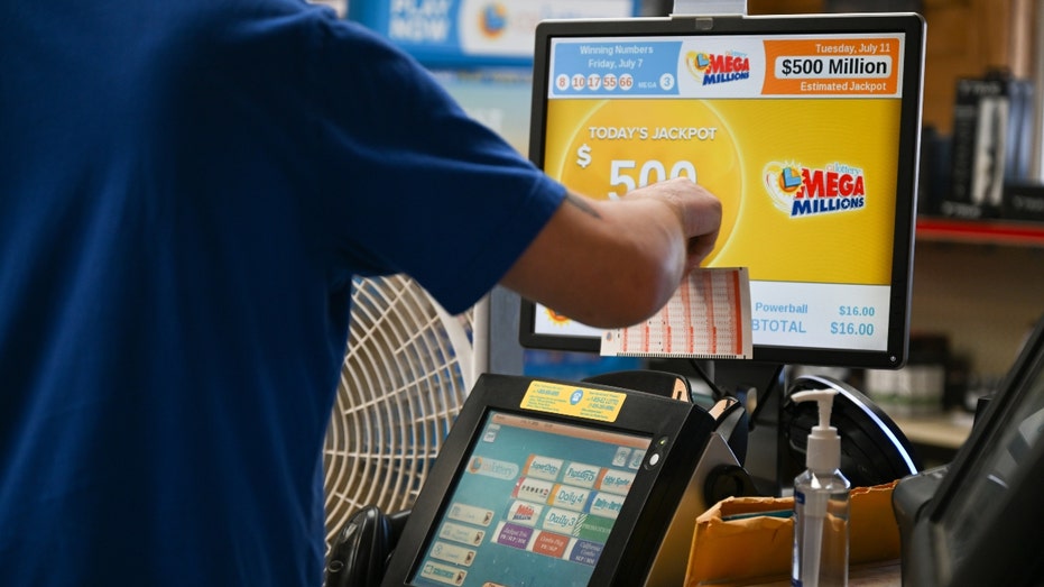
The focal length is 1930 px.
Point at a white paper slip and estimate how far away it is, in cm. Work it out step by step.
Position in the image: (693, 321)
Edge pixels: (601, 354), (749, 301)
Size in pixels = √((749 − 601)² + (354 − 301)²) = 157 px
Physical size ≈ 14.4 cm
Distance from the camera = focal length × physical size ÷ size in pixels = 1930 × 14.4 ÷ 157 = 177.0 cm
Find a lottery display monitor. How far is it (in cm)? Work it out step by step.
Position in the image: (755, 155)
Edge pixels: (536, 34), (909, 253)
Size in pixels = √((909 − 536)² + (253 − 34)²) = 433 px
Physical size ≈ 41.7 cm
Distance from the camera = focal length × physical size ÷ size in pixels = 1930 × 41.7 ÷ 433 = 185.9 cm
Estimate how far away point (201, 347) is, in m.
1.418
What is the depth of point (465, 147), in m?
1.424
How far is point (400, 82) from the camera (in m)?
1.407
